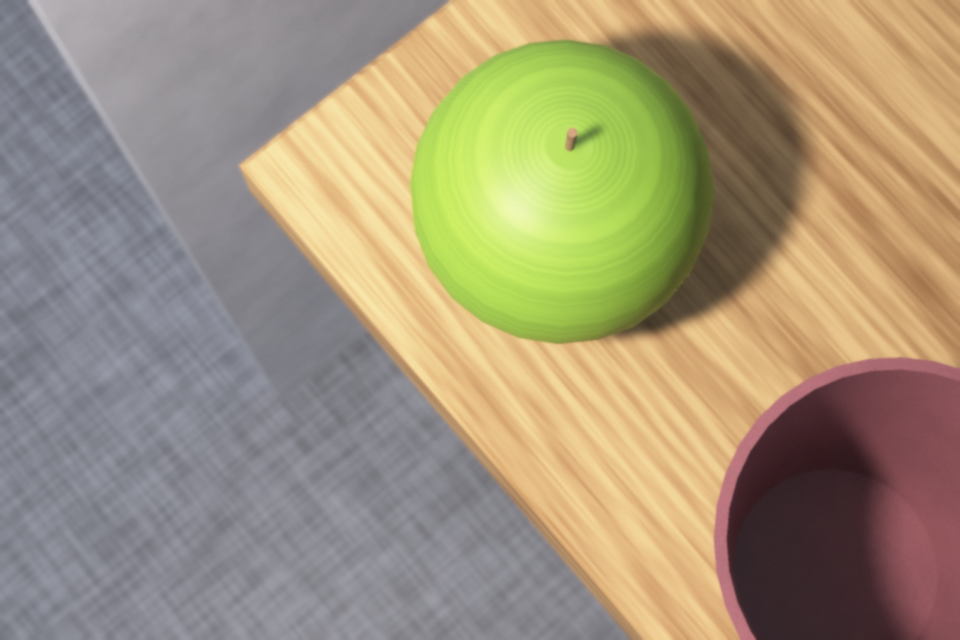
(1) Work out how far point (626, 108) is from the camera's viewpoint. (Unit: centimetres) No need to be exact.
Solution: roughly 41 centimetres
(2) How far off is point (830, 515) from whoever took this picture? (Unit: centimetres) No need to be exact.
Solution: roughly 45 centimetres
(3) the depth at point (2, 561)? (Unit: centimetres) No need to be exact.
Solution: roughly 126 centimetres
